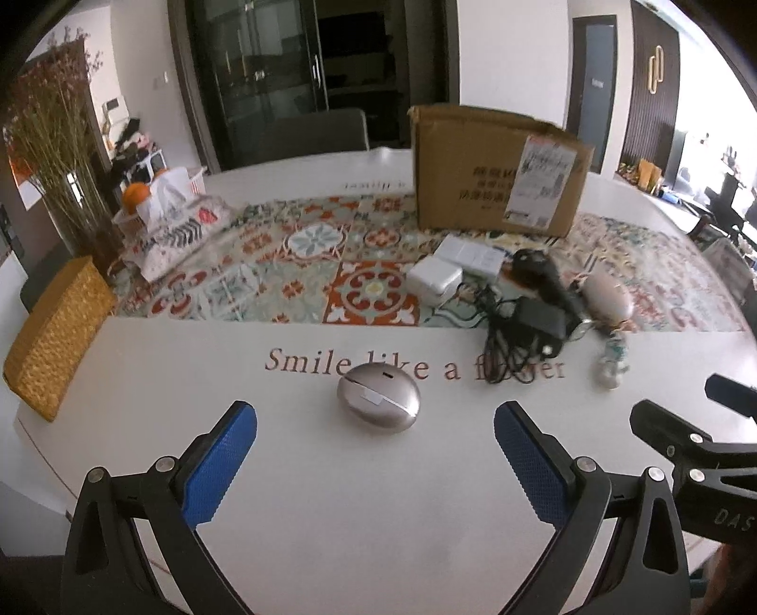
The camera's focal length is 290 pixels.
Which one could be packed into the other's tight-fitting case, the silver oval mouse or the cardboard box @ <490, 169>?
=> the silver oval mouse
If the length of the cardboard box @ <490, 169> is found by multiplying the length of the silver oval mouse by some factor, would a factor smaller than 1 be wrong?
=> yes
